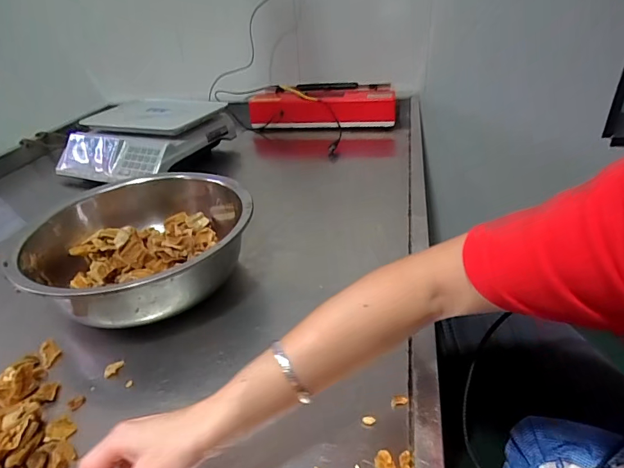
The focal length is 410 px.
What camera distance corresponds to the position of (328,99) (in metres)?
1.078

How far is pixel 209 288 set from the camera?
583 mm

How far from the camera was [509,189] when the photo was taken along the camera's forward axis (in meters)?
1.239

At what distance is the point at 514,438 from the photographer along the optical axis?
0.510 metres

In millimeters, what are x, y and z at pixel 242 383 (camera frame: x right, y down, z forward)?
(-57, 122, 336)

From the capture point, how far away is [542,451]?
18.60 inches

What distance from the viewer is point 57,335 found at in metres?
0.606

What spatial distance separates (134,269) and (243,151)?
22.79 inches

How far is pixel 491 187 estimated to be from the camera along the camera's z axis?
122.0cm

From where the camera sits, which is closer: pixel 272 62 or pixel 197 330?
pixel 197 330

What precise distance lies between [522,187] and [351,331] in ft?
3.606

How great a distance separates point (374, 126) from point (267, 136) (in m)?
0.297

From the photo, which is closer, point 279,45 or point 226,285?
point 226,285

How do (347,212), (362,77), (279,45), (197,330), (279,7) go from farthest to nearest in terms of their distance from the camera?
(362,77), (279,45), (279,7), (347,212), (197,330)

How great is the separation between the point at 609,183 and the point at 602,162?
1.194 meters

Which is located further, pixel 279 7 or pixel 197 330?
pixel 279 7

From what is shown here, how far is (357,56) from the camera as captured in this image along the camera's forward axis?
1399mm

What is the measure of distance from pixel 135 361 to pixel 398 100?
3.015 ft

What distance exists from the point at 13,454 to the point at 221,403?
25.1 centimetres

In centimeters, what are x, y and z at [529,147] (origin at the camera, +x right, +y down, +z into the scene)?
(62.7, -25.1, 119.2)

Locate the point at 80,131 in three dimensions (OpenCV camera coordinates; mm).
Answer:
(-570, -252, 1014)

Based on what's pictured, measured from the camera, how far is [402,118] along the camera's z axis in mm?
1138

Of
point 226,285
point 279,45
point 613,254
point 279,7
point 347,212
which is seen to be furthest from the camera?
point 279,45
